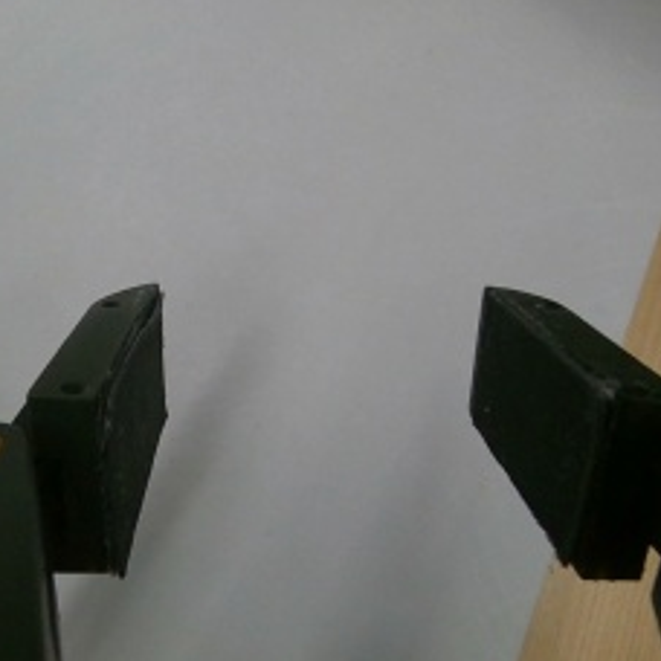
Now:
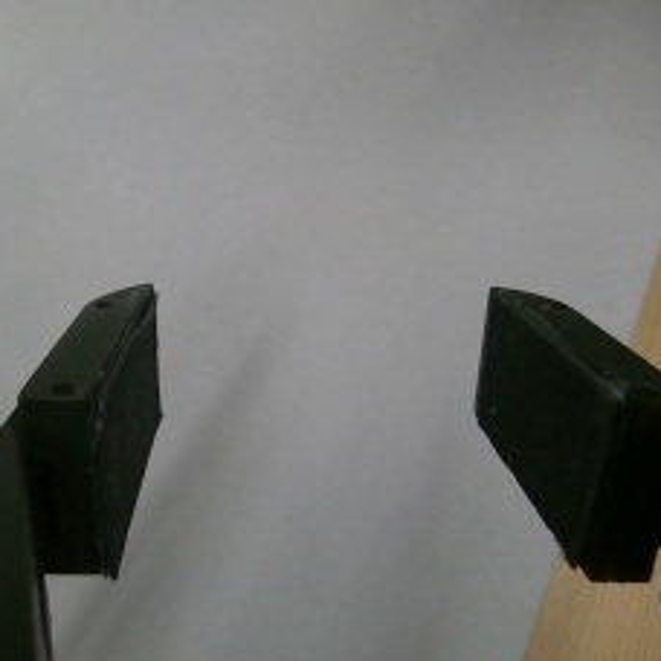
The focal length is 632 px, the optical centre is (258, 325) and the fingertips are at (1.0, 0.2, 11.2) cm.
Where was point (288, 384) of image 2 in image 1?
[277, 387]
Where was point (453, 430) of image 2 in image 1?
[447, 430]
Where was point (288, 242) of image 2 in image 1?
[277, 241]
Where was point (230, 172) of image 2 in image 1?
[219, 167]
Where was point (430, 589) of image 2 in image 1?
[420, 593]
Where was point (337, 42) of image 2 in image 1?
[328, 31]
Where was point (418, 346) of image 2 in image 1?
[410, 350]
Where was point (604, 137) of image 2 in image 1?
[597, 137]
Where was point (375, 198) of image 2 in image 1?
[366, 197]
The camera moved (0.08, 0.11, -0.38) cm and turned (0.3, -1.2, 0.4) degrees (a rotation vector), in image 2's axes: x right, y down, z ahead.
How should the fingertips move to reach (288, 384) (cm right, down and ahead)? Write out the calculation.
Same point in image 1: (277, 387)
Lens distortion: small
With the camera's turn undone = (277, 387) rotated by (-0.3, 1.2, -0.4) degrees = (291, 390)
Parallax in y = 390 - 384 = 6 px, too small to triangulate
Depth by eye ~ 17.1 cm
Right of the camera = (x - centre x) * depth / focal length = (288 - 258) * 17.1 / 632 = 0.8 cm
Down from the camera = (y - centre y) * depth / focal length = (384 - 325) * 17.1 / 632 = 1.6 cm
From the fingertips = (right, down, depth) - fingertips = (0.8, 1.6, 17.1) - (1.0, 0.2, 11.2) = (-0.2, 1.4, 5.9) cm
Would the fingertips close on that exact spot? no
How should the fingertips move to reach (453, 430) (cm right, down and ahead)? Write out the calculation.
Same point in image 1: (447, 430)
Lens distortion: small
With the camera's turn undone = (447, 430) rotated by (-0.3, 1.2, -0.4) degrees = (462, 433)
Parallax in x = 462 - 453 = 9 px, too small to triangulate
Depth by eye ~ 17.5 cm
Right of the camera = (x - centre x) * depth / focal length = (453 - 258) * 17.5 / 632 = 5.4 cm
Down from the camera = (y - centre y) * depth / focal length = (430 - 325) * 17.5 / 632 = 2.9 cm
From the fingertips = (right, down, depth) - fingertips = (5.4, 2.9, 17.5) - (1.0, 0.2, 11.2) = (4.4, 2.7, 6.3) cm
Would the fingertips close on that exact spot? no
